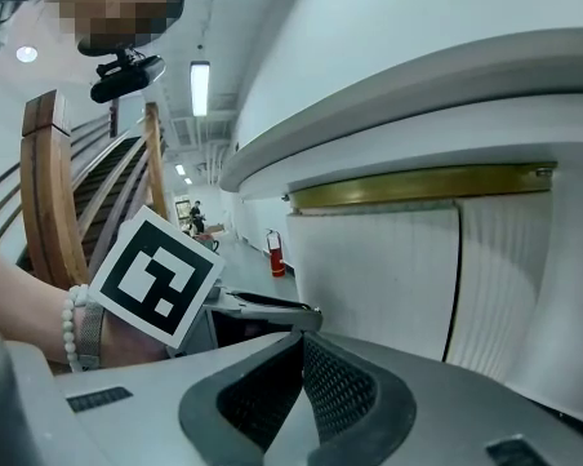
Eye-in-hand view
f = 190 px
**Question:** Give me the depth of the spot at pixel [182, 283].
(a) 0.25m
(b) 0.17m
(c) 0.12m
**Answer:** c

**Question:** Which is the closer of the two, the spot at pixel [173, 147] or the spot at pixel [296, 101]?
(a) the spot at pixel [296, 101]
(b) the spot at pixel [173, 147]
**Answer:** a

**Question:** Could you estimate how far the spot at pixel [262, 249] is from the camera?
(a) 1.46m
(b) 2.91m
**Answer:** b

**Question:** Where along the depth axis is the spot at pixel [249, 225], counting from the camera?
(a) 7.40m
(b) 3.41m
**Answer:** b

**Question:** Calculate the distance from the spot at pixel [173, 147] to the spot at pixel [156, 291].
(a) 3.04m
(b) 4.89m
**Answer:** b

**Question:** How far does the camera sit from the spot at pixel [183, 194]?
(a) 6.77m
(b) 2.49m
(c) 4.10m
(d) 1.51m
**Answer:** c

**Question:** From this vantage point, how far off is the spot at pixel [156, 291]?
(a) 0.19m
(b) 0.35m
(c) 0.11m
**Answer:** c

